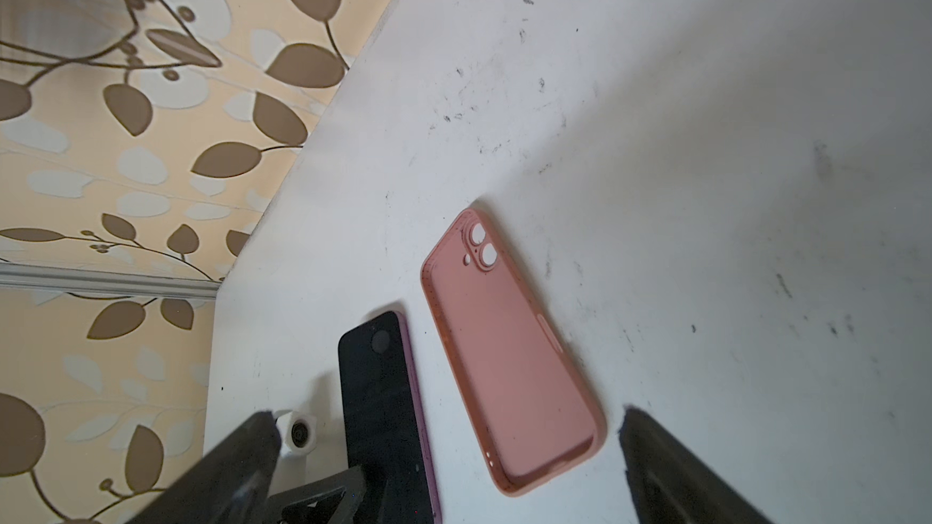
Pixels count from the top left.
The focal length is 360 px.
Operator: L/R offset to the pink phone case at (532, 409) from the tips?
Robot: Right 4.7 cm
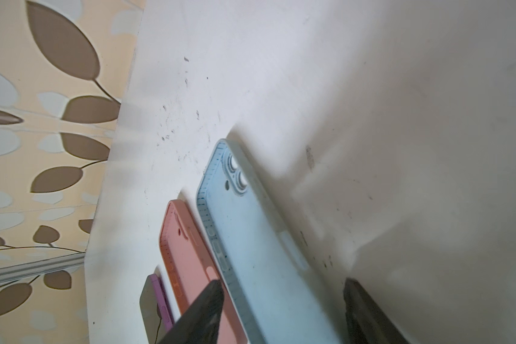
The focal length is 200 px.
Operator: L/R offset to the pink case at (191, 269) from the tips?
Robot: Left 9.0 cm
